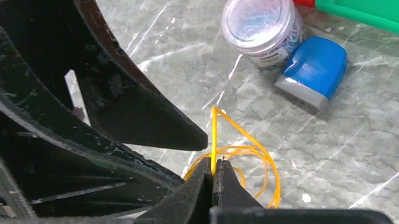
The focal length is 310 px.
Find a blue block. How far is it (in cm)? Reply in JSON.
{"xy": [314, 66], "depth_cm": 24.5}
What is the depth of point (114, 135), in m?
0.200
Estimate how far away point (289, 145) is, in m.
0.268
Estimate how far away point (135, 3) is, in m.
0.381
